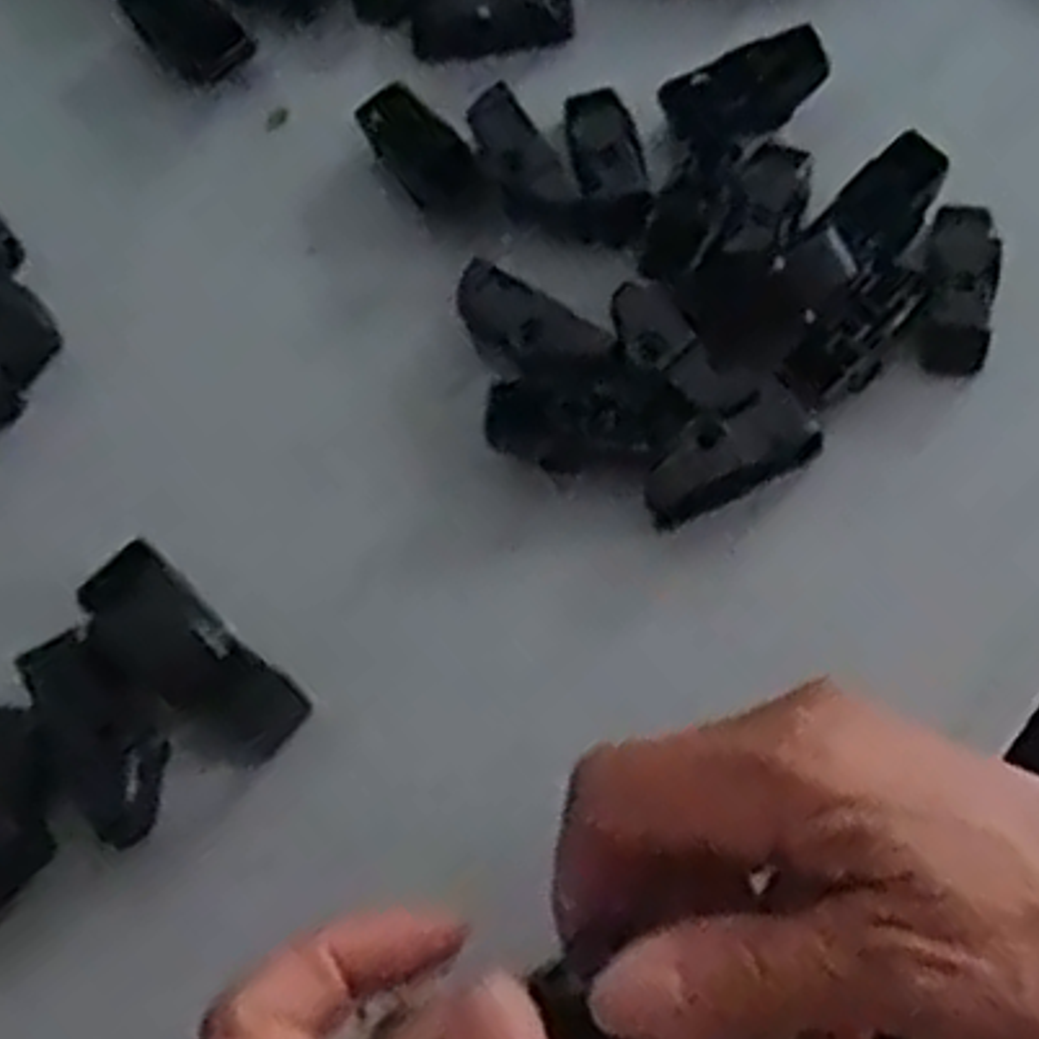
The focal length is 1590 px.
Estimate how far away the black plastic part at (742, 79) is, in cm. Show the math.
Edges: (670, 128), (828, 58)
Actual size ≈ 4.7 cm
Size in pixels = sqrt((828 - 670)^2 + (128 - 58)^2) = 173 px
Distance = focal length * actual size / size in pixels = 1590 * 4.7 / 173 = 43.2 cm
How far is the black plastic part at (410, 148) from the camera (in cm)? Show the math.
Edges: (373, 94), (469, 206)
Actual size ≈ 4.0 cm
Size in pixels = sqrt((469 - 373)^2 + (206 - 94)^2) = 148 px
Distance = focal length * actual size / size in pixels = 1590 * 4.0 / 148 = 43.0 cm
